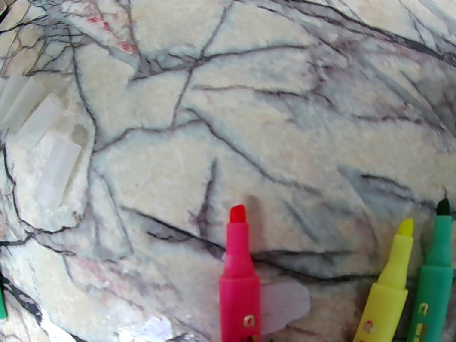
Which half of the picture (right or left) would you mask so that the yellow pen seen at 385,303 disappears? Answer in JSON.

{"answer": "right"}

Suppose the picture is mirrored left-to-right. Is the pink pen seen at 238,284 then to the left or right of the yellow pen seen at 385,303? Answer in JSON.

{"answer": "right"}

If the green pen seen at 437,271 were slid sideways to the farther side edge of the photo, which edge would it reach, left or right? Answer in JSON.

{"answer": "left"}

